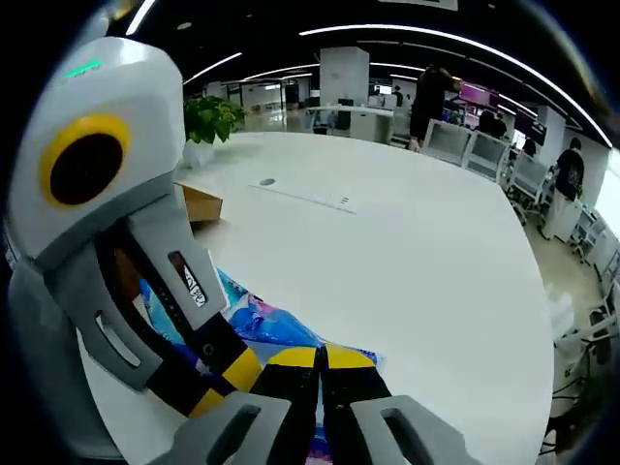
what is distance between the spot at pixel (x=187, y=325) and the spot at pixel (x=152, y=249)
(A) 1.9 centimetres (B) 3.5 centimetres
Answer: B
How far is the spot at pixel (x=355, y=302) from me, looking through this camera?
(A) 45.2 centimetres (B) 84.8 centimetres (C) 24.1 centimetres (D) 12.9 centimetres
Answer: C
Could you tell me how far apart the spot at pixel (x=313, y=161) and the spot at pixel (x=425, y=323) really are?
(A) 56.5 centimetres (B) 18.5 centimetres (C) 32.3 centimetres
Answer: A
Depth estimate for the spot at pixel (x=425, y=323), please.
(A) 12.7 centimetres (B) 21.3 centimetres (C) 35.7 centimetres (D) 7.6 centimetres
Answer: B
From this vantage point, how far off is the spot at pixel (x=441, y=302)?
(A) 49.3 centimetres (B) 23.2 centimetres
Answer: B
I'd like the distance from the camera to the spot at pixel (x=313, y=161).
(A) 38.3 centimetres (B) 61.4 centimetres
Answer: B
Which is at a greater distance from the camera, the spot at pixel (x=152, y=249) or the spot at pixel (x=438, y=294)?
(A) the spot at pixel (x=152, y=249) (B) the spot at pixel (x=438, y=294)
Answer: B
